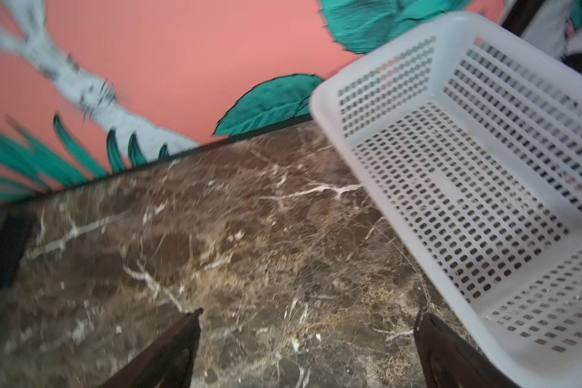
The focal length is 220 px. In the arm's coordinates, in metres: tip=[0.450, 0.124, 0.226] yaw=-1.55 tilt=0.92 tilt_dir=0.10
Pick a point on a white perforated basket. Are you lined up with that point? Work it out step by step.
White perforated basket: pixel (475, 135)
Where the gripper would land if it went straight down: (325, 316)
Offset right in the picture ~ 0.246 m
Offset up in the picture ~ 0.243 m
Picture right, in the arm's axes = (cos(yaw), sin(yaw)) = (cos(-1.55), sin(-1.55)) = (0.021, -1.000)
Picture up, in the arm's axes = (-sin(yaw), cos(yaw)) = (1.000, 0.021)
Move = offset right * picture right + offset up * picture up = 0.246 * (0.021, -1.000) + 0.243 * (1.000, 0.021) = (0.248, -0.241) m
Goal = tip + move = (0.450, 0.124) + (0.248, -0.241) = (0.698, -0.117) m
Distance to move = sqrt(0.248**2 + (-0.241)**2) = 0.346 m
Lined up (within 0.02 m)? 0.346 >= 0.02, so no
